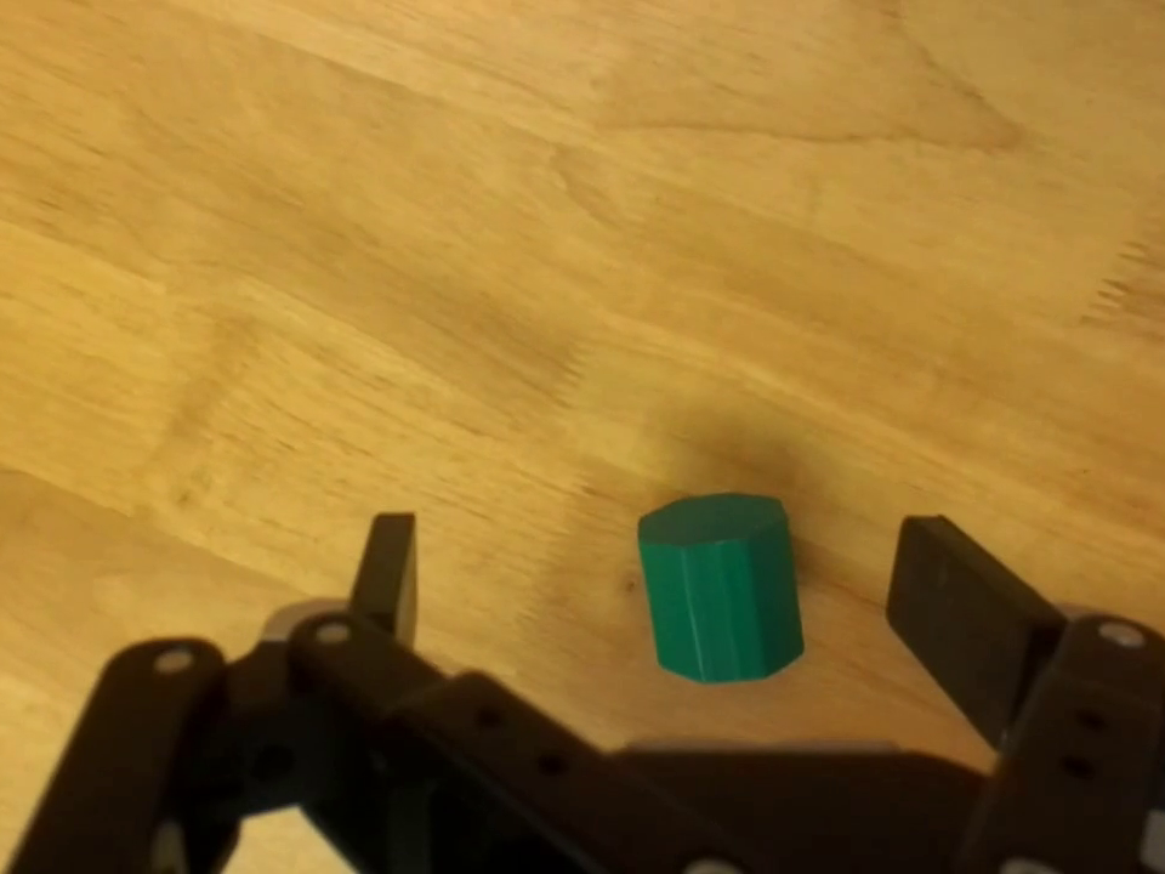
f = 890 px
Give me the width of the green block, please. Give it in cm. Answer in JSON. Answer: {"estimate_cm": 3.7}
